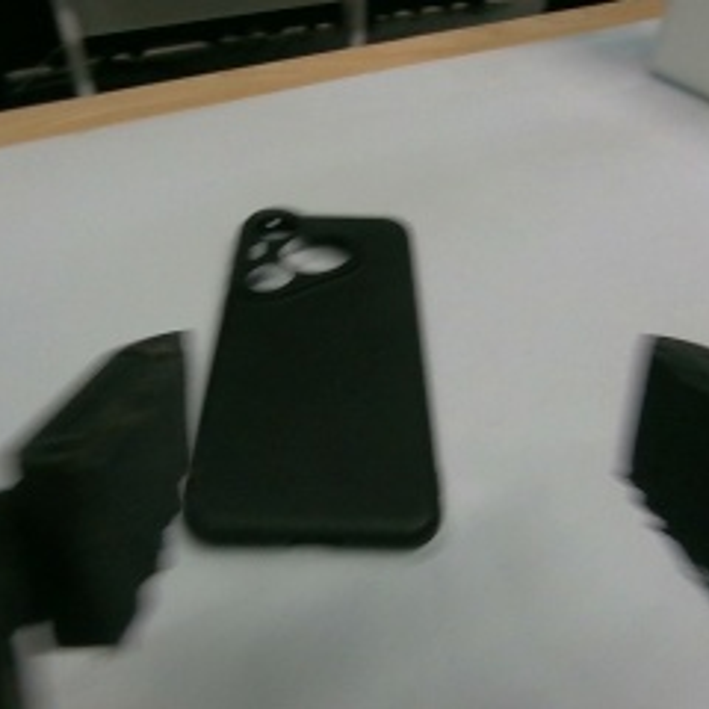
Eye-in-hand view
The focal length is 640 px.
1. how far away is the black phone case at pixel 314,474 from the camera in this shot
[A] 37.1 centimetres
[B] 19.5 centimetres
[B]
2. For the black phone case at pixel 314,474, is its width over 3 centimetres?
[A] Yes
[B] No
[A]
